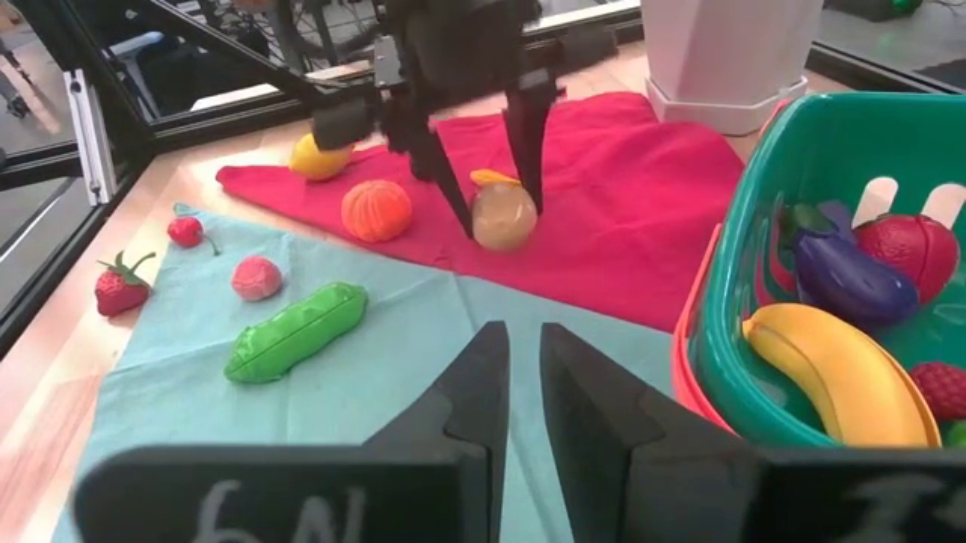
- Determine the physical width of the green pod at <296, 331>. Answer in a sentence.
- The physical width of the green pod at <296, 331> comes out to 1.3 inches.
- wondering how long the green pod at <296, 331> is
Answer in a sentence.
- The object referred to as the green pod at <296, 331> is roughly 3.6 inches long.
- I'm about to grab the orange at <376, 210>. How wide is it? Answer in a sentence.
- To fit around the orange at <376, 210>, the fingers should spread 2.1 inches.
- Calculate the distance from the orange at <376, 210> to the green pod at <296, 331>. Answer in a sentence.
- From the orange at <376, 210> to the green pod at <296, 331> it is 4.5 inches.
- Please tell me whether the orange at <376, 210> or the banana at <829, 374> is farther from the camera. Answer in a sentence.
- Comparing the orange at <376, 210> with the banana at <829, 374>, the object at greater depth is the orange.
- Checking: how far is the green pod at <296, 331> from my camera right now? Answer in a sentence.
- Along the camera's viewing axis, the green pod at <296, 331> is 11.2 inches out.
